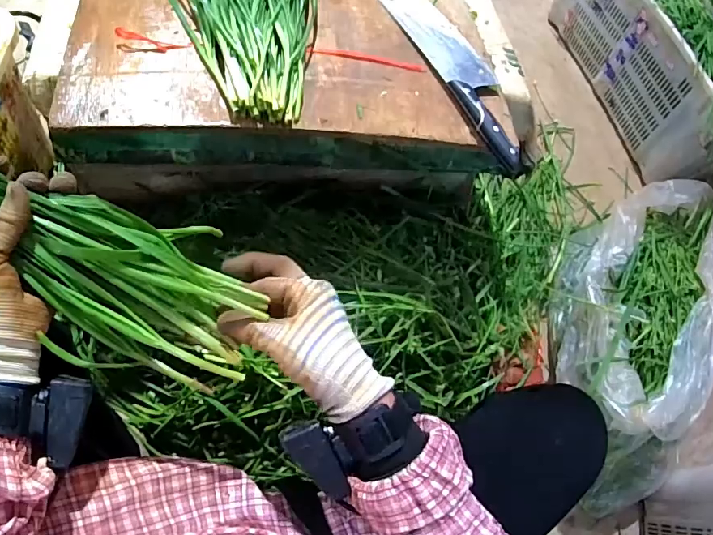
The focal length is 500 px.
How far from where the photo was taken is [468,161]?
0.719 metres

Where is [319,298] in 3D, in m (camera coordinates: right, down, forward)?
(-0.027, 0.023, 0.366)

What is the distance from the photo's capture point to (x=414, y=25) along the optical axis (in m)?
0.590

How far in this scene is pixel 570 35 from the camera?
1.273 m

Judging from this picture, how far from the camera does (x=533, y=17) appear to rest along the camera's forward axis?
1.338 m

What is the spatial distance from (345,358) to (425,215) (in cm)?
45.1

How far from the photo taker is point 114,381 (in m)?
0.646

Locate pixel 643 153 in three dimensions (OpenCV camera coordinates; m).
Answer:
(0.801, -0.293, 1.157)

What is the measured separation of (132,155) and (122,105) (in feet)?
0.610

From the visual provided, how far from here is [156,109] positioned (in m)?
0.456

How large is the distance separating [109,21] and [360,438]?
0.520m

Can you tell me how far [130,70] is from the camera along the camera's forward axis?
467mm

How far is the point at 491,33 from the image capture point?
660 millimetres

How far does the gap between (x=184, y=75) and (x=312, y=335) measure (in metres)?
0.320

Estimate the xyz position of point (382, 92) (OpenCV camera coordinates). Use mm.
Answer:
(38, -194, 539)

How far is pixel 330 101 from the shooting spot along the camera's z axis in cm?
51.0
